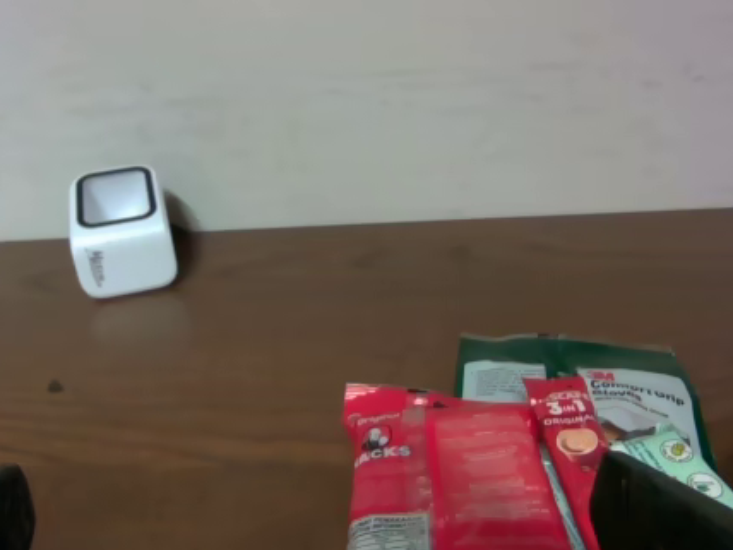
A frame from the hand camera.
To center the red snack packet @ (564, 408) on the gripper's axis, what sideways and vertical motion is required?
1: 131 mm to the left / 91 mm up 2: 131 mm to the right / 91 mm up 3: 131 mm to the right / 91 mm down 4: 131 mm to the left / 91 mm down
3
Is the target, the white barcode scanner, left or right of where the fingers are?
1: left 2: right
1
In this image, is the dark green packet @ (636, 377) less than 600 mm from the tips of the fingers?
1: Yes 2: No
1
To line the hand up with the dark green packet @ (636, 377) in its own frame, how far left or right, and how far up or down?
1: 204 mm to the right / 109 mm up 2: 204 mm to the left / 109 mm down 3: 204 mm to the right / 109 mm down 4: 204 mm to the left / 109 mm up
3
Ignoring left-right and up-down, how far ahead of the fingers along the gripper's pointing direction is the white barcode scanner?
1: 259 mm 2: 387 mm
2
